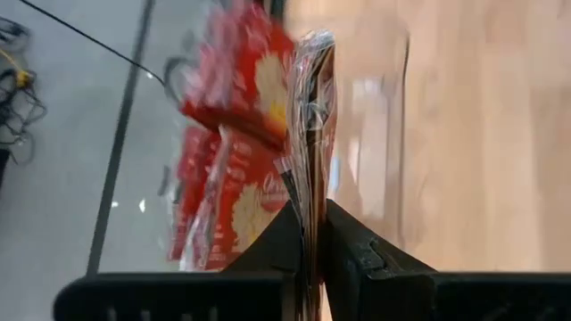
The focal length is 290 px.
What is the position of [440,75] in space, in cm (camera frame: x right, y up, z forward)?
(17.8, 10.3, 33.6)

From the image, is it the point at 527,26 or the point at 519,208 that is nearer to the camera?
the point at 519,208

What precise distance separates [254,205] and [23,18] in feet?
8.861

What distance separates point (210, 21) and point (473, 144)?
0.292 m

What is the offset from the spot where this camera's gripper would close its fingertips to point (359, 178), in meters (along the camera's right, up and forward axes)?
(0.074, 0.001, 0.228)

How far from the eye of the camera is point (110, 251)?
1419mm

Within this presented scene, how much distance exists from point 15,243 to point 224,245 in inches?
81.50

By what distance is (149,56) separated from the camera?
1.596m

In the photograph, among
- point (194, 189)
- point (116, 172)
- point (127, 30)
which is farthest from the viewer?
point (127, 30)

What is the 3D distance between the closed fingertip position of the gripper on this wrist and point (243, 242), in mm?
131

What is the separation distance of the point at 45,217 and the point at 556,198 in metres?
2.084

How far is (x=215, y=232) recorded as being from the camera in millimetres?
199

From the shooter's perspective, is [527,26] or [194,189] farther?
[527,26]

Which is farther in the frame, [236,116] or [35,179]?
[35,179]

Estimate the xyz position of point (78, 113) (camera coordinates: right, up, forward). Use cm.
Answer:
(-122.1, 29.0, 166.5)

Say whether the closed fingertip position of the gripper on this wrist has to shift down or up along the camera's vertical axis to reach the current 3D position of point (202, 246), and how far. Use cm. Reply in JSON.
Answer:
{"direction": "down", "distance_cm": 3.7}

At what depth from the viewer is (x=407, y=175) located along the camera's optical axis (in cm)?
32.4

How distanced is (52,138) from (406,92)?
6.670 ft

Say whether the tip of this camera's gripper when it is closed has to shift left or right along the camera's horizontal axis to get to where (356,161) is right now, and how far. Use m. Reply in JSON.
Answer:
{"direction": "right", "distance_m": 0.071}

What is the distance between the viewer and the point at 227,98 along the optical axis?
0.735ft

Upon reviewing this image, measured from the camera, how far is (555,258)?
10.77 inches

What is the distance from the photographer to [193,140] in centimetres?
22.2

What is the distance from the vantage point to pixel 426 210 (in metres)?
0.312

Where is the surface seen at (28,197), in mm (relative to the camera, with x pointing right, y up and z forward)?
(-1495, -196, 1645)

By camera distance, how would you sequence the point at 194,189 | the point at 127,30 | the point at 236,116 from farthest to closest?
1. the point at 127,30
2. the point at 236,116
3. the point at 194,189

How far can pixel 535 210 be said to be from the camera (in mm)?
285

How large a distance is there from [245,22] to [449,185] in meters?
0.262
